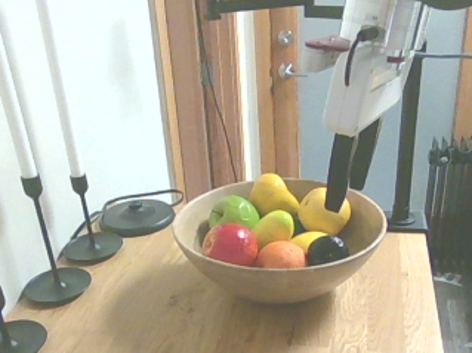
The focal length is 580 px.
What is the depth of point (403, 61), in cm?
61.2
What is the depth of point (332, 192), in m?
0.654
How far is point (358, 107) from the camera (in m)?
0.558
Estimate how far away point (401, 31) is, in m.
0.575
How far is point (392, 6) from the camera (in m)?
0.564
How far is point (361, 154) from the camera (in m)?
0.714
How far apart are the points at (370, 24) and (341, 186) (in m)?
0.168
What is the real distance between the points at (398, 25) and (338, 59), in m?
0.075
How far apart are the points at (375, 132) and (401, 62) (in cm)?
10.3
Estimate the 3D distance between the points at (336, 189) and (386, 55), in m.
0.148
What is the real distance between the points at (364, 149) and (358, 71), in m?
0.172
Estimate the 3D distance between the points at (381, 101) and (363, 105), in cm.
7.6
